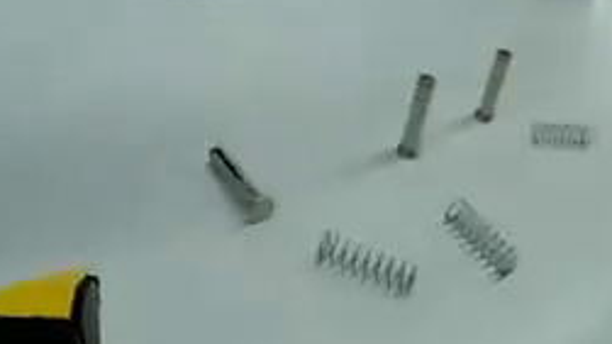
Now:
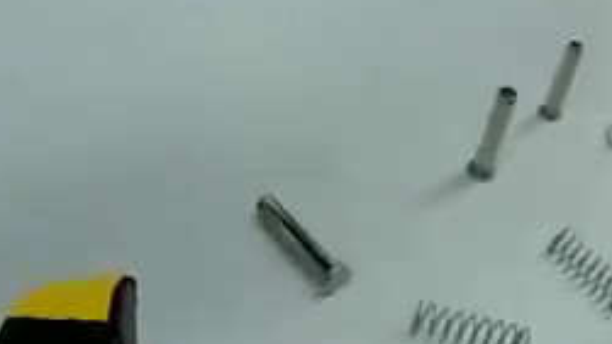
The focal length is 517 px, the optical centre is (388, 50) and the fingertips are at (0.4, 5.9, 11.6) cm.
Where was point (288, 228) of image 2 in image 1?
[231, 169]
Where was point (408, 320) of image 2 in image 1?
[316, 246]
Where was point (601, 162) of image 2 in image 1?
[524, 156]
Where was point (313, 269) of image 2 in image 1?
[244, 201]
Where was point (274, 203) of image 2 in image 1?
[223, 152]
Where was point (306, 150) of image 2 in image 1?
[261, 123]
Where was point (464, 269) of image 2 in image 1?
[376, 219]
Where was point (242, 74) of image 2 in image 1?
[220, 64]
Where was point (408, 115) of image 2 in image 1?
[354, 106]
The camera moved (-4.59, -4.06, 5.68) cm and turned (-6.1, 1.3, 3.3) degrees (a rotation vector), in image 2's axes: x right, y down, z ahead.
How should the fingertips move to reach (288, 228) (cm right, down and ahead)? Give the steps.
Same point in image 1: (231, 169)
Lens distortion: small
Corrected for the turn = (231, 169) rotated by (6.1, -1.3, -3.3) degrees = (227, 122)
Shift in y = 122 − 228 = -106 px
Pixels from centre = 122 − 50 = 72 px
Depth = (focal length × move down − pixels from centre × move ahead) ÷ shift = (517 × (-4.06) − 72 × 5.68) ÷ (-106) = (-2099.02 − 408.96) ÷ (-106) = -2507.98 ÷ (-106) = 23.7 cm
Right of the camera ≈ -4.8 cm
Down from the camera ≈ 8.6 cm
From the fingertips = (right, down, depth) − fingertips = (-4.8, 8.6, 23.7) − (0.4, 5.9, 11.6) = (-5.2, 2.7, 12.1) cm
If I closed now, would that point be between the fingertips? no
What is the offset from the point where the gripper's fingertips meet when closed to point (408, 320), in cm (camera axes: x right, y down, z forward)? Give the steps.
Same point in image 1: (316, 246)
Lens distortion: too large to triangulate
Depth ≈ 20.7 cm
Right of the camera ≈ 0.9 cm
Down from the camera ≈ 12.0 cm
From the fingertips = (right, down, depth) − fingertips = (0.9, 12.0, 20.7) − (0.4, 5.9, 11.6) = (0.5, 6.1, 9.1) cm
If I closed now, would that point be between the fingertips? no
